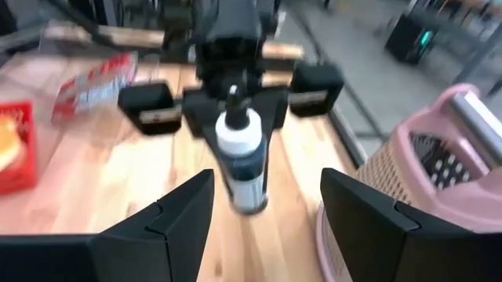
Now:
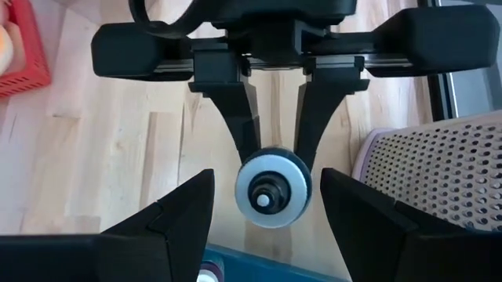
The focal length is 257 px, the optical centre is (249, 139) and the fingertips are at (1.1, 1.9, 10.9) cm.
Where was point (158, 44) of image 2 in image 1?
[163, 91]
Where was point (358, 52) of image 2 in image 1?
[281, 89]
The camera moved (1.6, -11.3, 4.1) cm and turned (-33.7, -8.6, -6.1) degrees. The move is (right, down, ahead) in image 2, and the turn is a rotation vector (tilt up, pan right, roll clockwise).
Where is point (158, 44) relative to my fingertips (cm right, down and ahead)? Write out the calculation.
Match in image 1: (163, 91)
Lens distortion: small
Without the rotation = (163, 91) rotated by (33.7, 8.6, 6.1) degrees = (199, -115)
Parallax in y = -115 − 44 = -159 px
Pixels from centre = -115 − 139 = -254 px
Depth = (focal length × move down − pixels from centre × move ahead) ÷ parallax = (257 × (-11.3) − (-254) × 4.1) ÷ (-159) = (-2904.1 − (-1041.4)) ÷ (-159) = -1862.7 ÷ (-159) = 11.7 cm
Right of the camera = (x − centre x) × depth ÷ focal length = (158 − 249) × 11.7 ÷ 257 = -4.1 cm
Down from the camera = (y − centre y) × depth ÷ focal length = (44 − 139) × 11.7 ÷ 257 = -4.3 cm
Offset = (right, down, depth) − fingertips = (-4.1, -4.3, 11.7) − (1.1, 1.9, 10.9) = (-5.2, -6.2, 0.8) cm
Between the fingers? no
